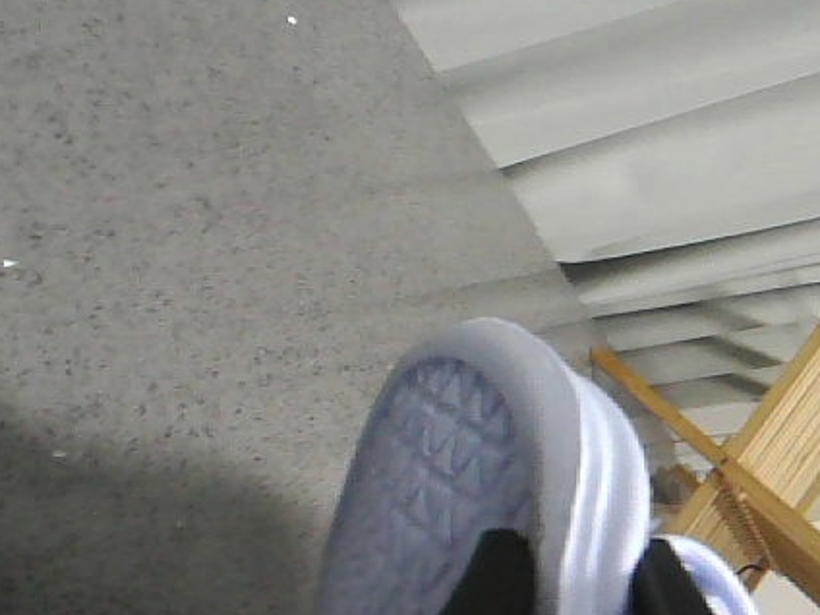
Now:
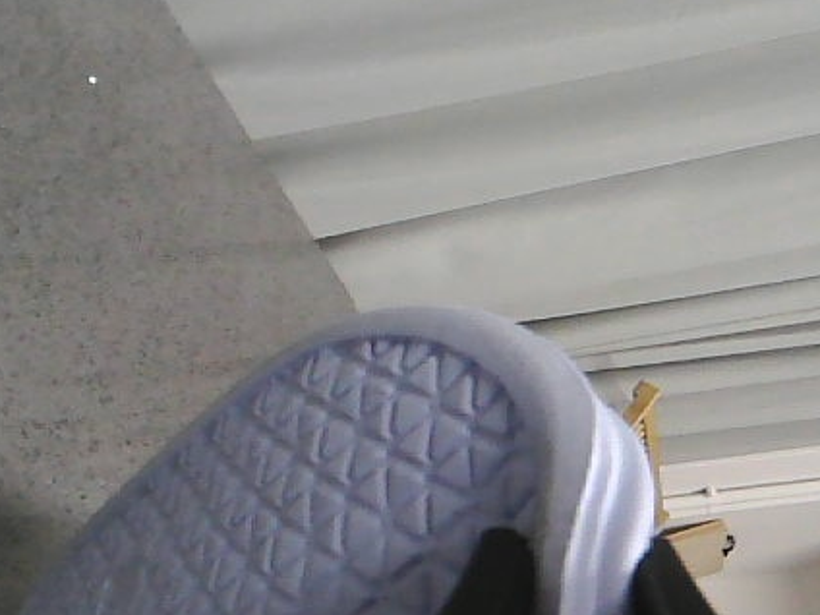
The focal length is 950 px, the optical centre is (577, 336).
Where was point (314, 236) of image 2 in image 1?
[498, 165]
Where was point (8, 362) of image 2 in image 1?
[241, 293]
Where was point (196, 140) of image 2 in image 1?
[386, 74]
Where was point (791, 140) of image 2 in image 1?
out of view
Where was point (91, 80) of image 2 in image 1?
[291, 20]
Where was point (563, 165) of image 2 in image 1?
[745, 71]
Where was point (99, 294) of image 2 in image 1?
[312, 228]
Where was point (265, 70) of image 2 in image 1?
out of view
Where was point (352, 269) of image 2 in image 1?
[536, 195]
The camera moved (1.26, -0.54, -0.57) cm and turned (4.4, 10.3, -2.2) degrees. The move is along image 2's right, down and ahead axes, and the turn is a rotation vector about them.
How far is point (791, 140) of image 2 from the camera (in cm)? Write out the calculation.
Match in image 1: out of view, so can't triangulate
Estimated depth ~ 75.4 cm
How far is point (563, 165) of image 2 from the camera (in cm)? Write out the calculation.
Match in image 1: (745, 71)
Lens distortion: small
Without the rotation = (745, 71) rotated by (-4.4, -10.3, 2.2) degrees = (579, 155)
Shift in x = 579 - 563 = 16 px
Pixels from centre = 579 - 577 = 2 px
Depth = (focal length * move right - pixels from centre * move ahead) / shift = (950 * 1.26 - 2 * (-0.57)) / 16 = (1197 - (-1.14)) / 16 = 1198.14 / 16 = 74.9 cm
